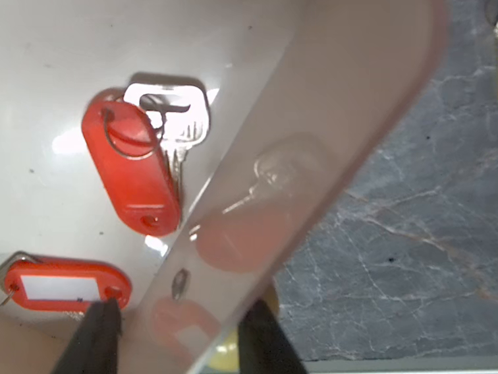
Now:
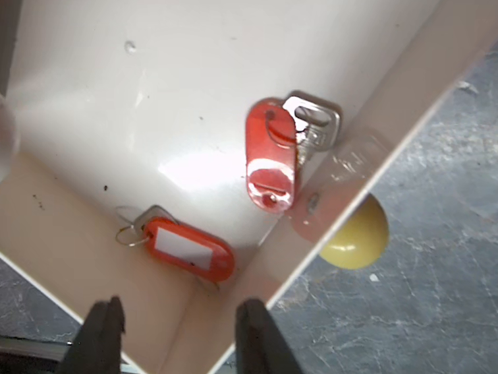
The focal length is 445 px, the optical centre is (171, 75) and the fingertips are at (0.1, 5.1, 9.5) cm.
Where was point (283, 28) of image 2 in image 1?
[105, 26]
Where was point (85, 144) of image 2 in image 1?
out of view
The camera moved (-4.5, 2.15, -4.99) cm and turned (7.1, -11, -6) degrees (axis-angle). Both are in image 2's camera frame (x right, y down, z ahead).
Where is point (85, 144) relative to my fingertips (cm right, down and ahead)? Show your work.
Match in image 1: out of view, so can't triangulate
Estimated depth ≈ 23.6 cm
Right of the camera ≈ -4.6 cm
Down from the camera ≈ 3.4 cm
Offset = (right, down, depth) − fingertips = (-4.6, 3.4, 23.6) − (0.1, 5.1, 9.5) = (-4.7, -1.7, 14.1) cm
Between the fingers? no
